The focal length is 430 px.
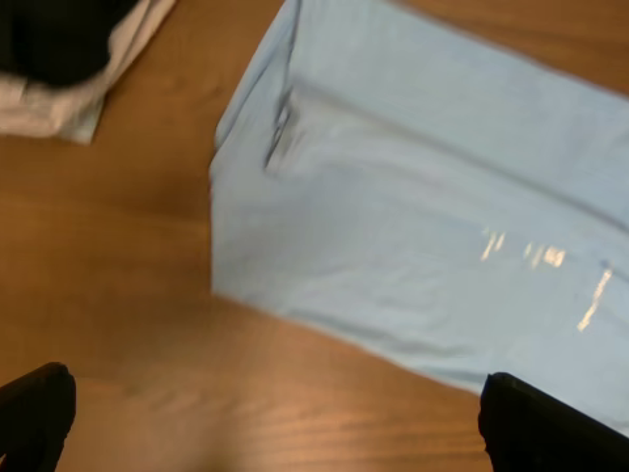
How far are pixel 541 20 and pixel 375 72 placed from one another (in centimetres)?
15.8

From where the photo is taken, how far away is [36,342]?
365 millimetres

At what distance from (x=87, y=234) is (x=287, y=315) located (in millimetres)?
194

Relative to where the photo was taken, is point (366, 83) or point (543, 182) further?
point (543, 182)

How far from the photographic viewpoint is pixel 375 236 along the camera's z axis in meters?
0.397

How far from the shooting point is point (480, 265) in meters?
0.414

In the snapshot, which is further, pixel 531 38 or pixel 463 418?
pixel 463 418

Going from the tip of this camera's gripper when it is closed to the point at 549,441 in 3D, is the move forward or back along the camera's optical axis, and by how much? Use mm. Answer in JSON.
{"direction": "back", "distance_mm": 19}

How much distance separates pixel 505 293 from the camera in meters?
0.421

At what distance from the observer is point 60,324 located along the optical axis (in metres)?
0.366

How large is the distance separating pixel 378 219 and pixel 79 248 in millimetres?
269

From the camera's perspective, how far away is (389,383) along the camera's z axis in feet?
1.368

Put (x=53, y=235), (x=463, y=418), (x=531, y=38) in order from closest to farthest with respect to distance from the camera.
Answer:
(x=53, y=235) → (x=531, y=38) → (x=463, y=418)

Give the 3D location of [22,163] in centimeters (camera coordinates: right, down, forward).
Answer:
(-25.1, -6.3, 34.5)

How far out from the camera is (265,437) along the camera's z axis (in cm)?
40.6

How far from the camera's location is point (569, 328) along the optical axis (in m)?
0.435

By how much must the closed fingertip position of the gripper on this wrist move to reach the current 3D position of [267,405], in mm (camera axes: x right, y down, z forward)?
(-36, 128, 308)

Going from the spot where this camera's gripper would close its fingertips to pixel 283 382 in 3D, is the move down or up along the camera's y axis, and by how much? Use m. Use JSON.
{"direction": "down", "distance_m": 0.105}

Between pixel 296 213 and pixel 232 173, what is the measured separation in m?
0.067

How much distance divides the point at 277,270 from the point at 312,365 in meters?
0.097

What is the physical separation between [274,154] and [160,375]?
0.229m

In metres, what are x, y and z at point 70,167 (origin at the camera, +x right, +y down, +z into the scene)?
(-0.212, -0.060, 0.351)

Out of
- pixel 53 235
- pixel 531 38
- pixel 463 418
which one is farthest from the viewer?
pixel 463 418

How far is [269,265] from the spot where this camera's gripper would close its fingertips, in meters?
0.293

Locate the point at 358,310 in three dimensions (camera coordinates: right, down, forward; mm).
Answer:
(40, 69, 403)

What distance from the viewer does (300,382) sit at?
0.404 metres

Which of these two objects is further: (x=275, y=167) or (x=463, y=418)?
(x=463, y=418)
